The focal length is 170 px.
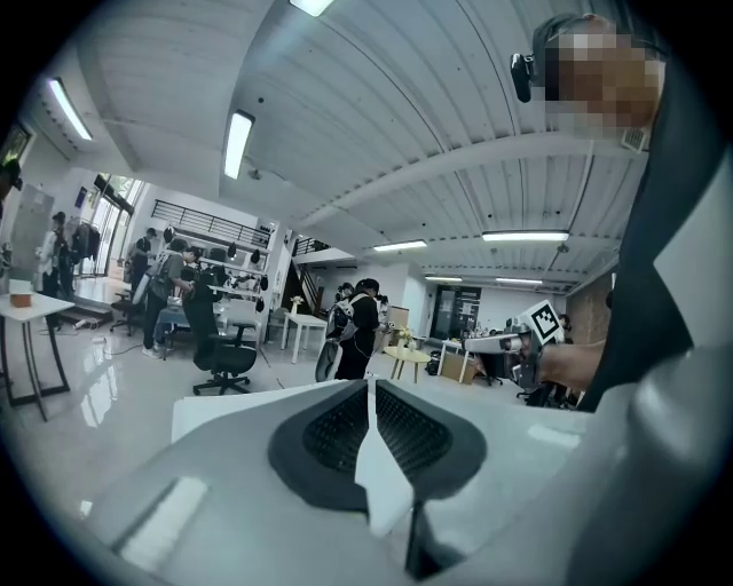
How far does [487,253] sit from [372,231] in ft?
8.778

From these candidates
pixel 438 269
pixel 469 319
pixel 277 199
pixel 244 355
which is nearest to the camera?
pixel 244 355

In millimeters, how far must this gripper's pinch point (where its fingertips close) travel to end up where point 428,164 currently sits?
2107

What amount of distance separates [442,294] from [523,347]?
16.178 feet

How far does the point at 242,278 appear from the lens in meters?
2.932

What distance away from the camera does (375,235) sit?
3.903 metres

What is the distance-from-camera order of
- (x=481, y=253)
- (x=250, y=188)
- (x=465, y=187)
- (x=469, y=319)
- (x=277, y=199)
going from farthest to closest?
1. (x=469, y=319)
2. (x=481, y=253)
3. (x=277, y=199)
4. (x=250, y=188)
5. (x=465, y=187)

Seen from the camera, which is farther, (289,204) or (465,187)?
(289,204)

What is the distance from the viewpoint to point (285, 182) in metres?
1.969

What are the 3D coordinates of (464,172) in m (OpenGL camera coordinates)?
(1.084, 1.405, -1.585)

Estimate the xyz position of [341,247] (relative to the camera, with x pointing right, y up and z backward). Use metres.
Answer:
(-0.728, 1.269, -4.502)

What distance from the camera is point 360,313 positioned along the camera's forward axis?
165.1 cm

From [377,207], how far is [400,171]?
106.2 centimetres

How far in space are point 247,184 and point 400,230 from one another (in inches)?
119.74

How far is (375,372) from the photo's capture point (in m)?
2.996

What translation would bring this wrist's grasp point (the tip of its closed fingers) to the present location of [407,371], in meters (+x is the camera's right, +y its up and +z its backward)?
(0.751, -1.475, -3.156)

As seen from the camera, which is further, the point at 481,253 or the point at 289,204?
the point at 481,253

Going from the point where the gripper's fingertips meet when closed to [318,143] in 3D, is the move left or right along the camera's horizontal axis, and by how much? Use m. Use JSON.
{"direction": "left", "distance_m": 0.571}

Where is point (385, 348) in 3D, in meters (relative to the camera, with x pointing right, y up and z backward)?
(0.201, -0.662, -2.090)

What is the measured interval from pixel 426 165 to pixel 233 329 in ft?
11.210

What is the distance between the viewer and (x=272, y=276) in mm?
3301

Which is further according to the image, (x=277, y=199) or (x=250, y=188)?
(x=277, y=199)

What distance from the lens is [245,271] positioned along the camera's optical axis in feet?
8.875

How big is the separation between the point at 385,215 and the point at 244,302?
2926 mm

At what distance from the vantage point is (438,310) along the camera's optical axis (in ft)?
15.788

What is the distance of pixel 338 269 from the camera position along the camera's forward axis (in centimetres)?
540.8

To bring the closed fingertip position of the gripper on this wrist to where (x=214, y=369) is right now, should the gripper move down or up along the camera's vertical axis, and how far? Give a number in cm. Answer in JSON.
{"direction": "down", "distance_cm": 56.7}
